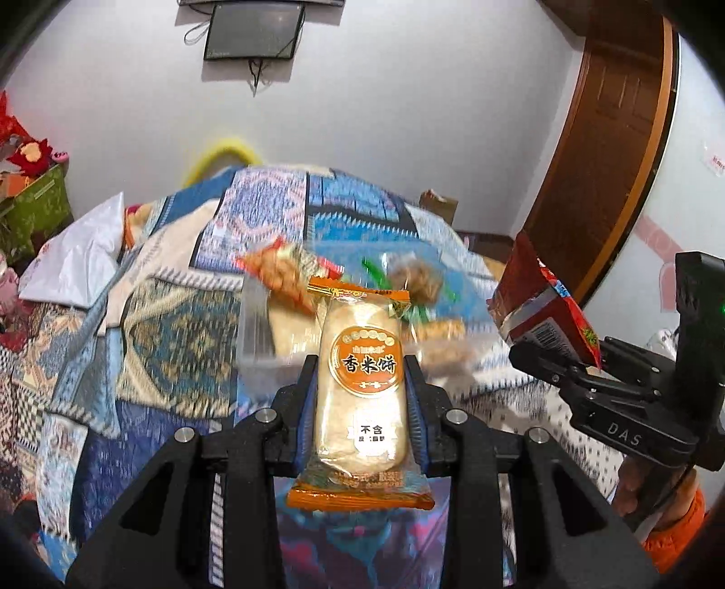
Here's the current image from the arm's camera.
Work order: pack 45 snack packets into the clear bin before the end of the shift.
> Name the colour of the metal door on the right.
Brown, and it looks wooden, not metal
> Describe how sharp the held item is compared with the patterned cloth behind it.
The held item is sharp; the cloth looks smeared
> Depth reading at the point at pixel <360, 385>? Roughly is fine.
Close to 100mm.
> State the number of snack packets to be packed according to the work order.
45 packets
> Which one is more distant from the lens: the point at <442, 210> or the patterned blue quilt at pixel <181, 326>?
My answer is the point at <442, 210>.
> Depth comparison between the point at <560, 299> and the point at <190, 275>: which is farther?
Probably the point at <190, 275>.
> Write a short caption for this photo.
Gripper holding a packaged snack above a patchwork-covered surface
